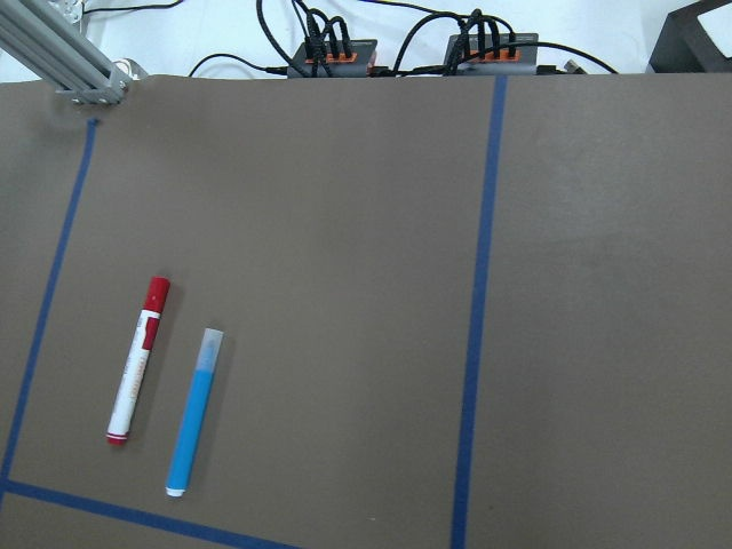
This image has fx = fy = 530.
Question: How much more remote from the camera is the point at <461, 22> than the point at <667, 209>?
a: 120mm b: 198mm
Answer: a

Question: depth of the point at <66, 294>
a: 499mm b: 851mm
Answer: a

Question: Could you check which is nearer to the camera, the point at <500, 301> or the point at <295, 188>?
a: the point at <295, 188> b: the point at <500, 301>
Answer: b

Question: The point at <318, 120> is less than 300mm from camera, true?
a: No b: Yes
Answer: a

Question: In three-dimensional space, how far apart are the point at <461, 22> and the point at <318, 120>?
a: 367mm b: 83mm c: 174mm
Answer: c

